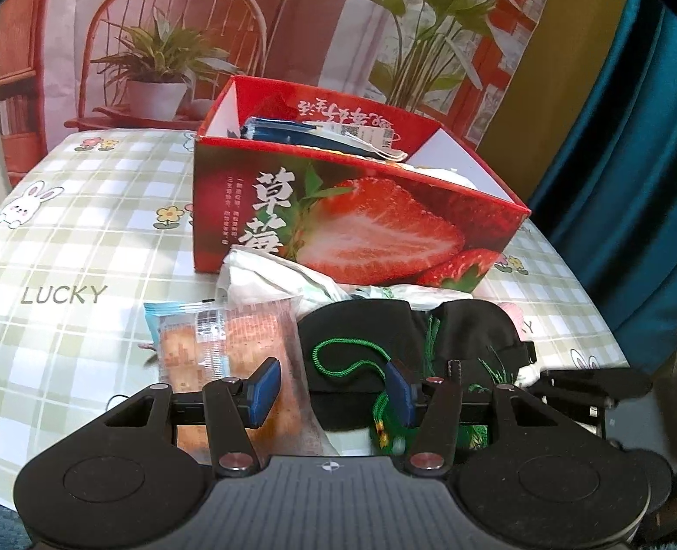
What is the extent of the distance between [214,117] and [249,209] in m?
0.09

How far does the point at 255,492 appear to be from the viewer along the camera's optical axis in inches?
1.90

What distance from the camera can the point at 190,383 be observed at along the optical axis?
16.1 cm

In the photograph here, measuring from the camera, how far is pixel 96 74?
1.466 ft

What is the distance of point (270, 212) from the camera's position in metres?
0.24

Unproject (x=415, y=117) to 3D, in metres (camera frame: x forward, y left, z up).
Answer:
(0.427, -0.113, 0.231)

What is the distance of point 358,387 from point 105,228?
0.30m

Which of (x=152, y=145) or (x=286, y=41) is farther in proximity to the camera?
(x=286, y=41)

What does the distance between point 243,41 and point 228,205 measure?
0.48 m

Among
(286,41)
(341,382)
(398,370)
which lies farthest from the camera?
(286,41)

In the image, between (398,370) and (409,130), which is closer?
(398,370)

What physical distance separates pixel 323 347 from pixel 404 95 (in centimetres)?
58.6

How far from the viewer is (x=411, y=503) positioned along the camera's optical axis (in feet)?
0.15

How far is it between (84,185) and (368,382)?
0.41 meters

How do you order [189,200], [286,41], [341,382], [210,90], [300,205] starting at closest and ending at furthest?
1. [341,382]
2. [300,205]
3. [189,200]
4. [286,41]
5. [210,90]

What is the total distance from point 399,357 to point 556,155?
32.97 inches

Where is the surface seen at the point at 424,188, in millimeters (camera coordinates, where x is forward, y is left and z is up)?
(249, -69, 70)

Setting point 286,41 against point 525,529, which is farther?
point 286,41

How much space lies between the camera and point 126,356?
0.20 meters

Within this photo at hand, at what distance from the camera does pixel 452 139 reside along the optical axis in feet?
1.35

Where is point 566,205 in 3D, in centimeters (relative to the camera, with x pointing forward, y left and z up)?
(72.3, -63.6, 20.0)

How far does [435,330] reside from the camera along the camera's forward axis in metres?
0.25

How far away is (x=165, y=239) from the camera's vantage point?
0.29 m
